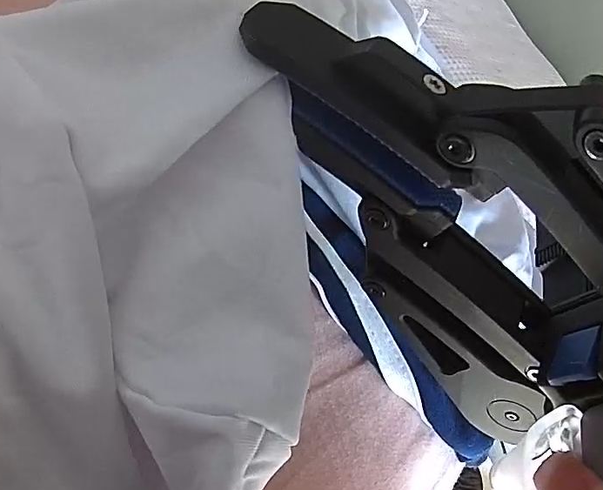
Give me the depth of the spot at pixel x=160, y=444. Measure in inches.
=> ~4.2 in.
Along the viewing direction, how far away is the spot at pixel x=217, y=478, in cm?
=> ~10.5 cm.
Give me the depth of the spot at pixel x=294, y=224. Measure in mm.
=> ~125 mm.
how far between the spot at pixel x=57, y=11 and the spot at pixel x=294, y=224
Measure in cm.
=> ~7.6 cm.
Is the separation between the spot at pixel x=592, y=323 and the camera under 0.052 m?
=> Nope.
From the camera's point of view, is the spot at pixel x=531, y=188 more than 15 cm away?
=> Nope.
